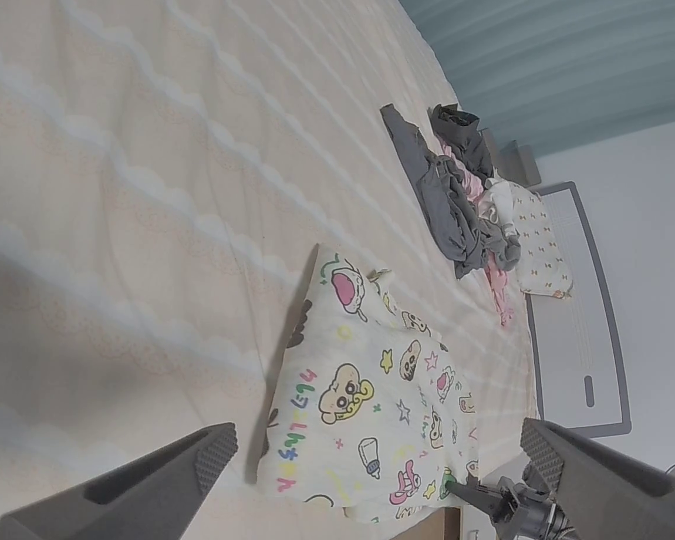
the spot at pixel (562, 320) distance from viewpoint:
129.9 cm.
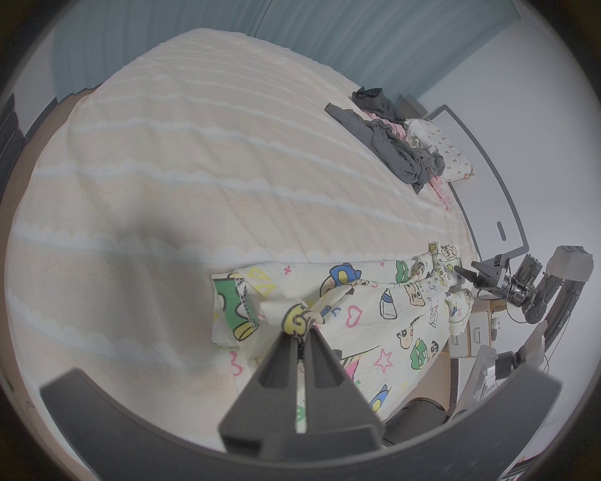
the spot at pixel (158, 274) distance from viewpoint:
9.5 cm.
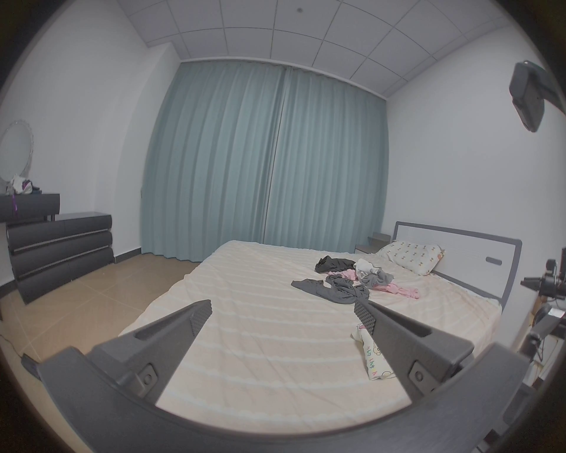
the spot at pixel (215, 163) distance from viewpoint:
162.5 cm.
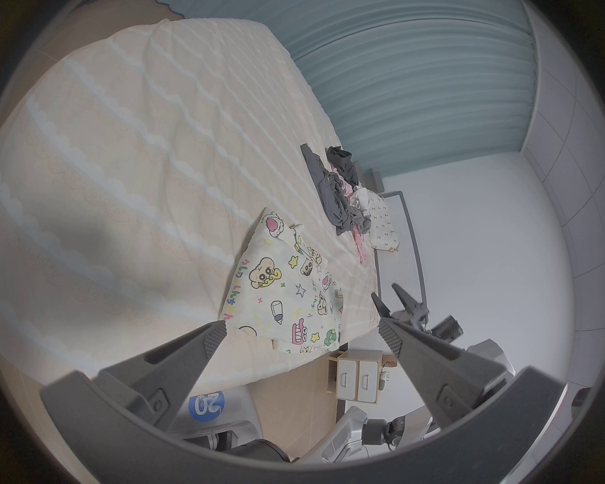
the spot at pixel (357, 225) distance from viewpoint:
82.0 cm.
